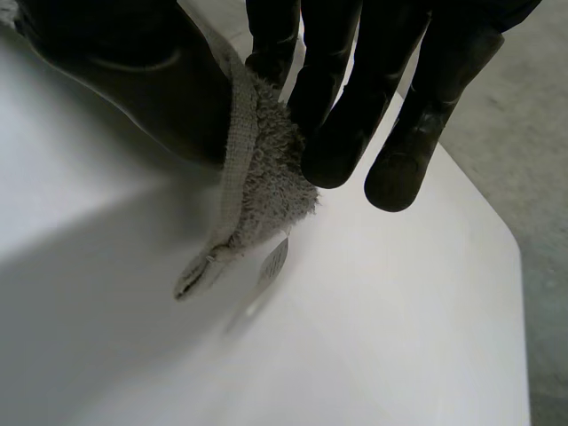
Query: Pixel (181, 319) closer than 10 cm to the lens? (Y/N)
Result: N
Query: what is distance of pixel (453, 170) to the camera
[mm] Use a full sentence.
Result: The distance between the lens and pixel (453, 170) is 620 mm.
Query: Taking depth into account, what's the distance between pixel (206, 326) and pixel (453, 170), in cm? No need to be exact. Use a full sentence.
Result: The direct distance between pixel (206, 326) and pixel (453, 170) works out to 57 cm.
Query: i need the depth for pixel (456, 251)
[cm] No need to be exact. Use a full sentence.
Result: Along the camera's viewing axis, pixel (456, 251) is 43 cm out.
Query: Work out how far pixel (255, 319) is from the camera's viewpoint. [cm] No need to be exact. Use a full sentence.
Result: In camera coordinates, pixel (255, 319) has a depth of 20 cm.
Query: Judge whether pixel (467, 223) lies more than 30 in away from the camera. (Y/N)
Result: N
